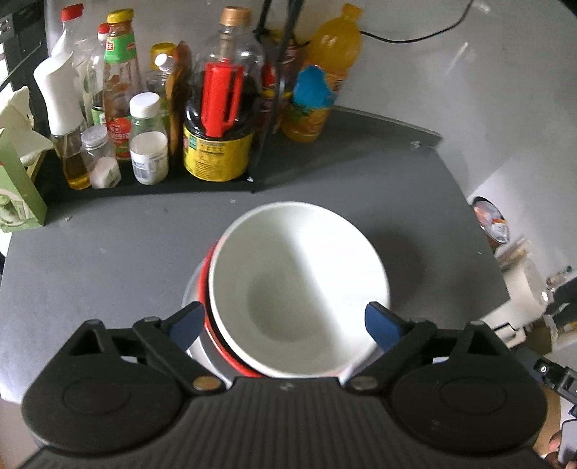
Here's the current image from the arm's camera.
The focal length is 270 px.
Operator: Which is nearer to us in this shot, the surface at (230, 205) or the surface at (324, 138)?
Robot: The surface at (230, 205)
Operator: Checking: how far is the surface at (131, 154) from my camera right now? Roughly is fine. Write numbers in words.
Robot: Three hundred nine millimetres
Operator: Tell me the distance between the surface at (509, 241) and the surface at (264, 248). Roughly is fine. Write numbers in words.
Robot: One thousand one hundred sixty-two millimetres
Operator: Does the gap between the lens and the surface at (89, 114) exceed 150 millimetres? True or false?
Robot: True
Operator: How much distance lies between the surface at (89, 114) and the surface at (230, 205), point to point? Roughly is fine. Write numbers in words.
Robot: Two hundred eighty-seven millimetres
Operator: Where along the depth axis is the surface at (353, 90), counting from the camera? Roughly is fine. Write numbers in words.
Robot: Five hundred millimetres
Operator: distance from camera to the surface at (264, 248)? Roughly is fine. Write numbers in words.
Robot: Two hundred fifty-four millimetres
